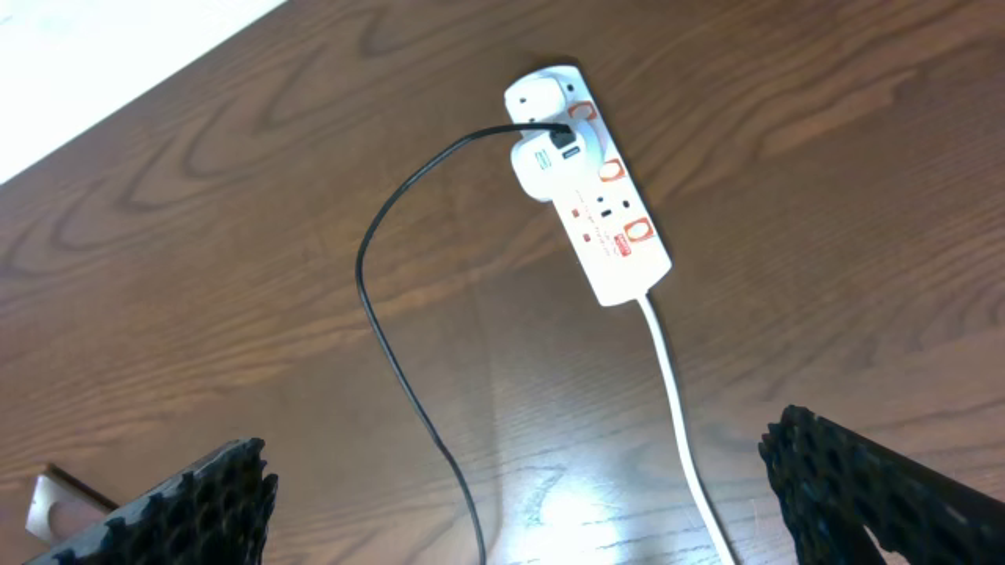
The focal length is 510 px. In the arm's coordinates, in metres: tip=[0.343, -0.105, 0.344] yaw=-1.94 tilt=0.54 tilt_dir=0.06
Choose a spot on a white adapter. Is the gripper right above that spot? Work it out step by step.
White adapter: pixel (570, 167)
Spot straight below the gripper: (599, 346)
Error right in the image ≈ -0.018 m
Error up in the image ≈ 0.139 m
Image right, in the arm's axes = (cos(yaw), sin(yaw)) = (cos(-1.94), sin(-1.94)) = (-0.361, -0.933)
Image up, in the arm's axes = (-sin(yaw), cos(yaw)) = (0.933, -0.361)
Move = error right × image right + error up × image up = -0.018 × (-0.361, -0.933) + 0.139 × (0.933, -0.361) = (0.136, -0.033) m
New position = tip + move = (0.343, -0.105) + (0.136, -0.033) = (0.479, -0.138) m
Distance to move = √(0.136² + (-0.033)²) = 0.140 m
Lined up (within 0.02 m)? 0.140 ≥ 0.02, so no
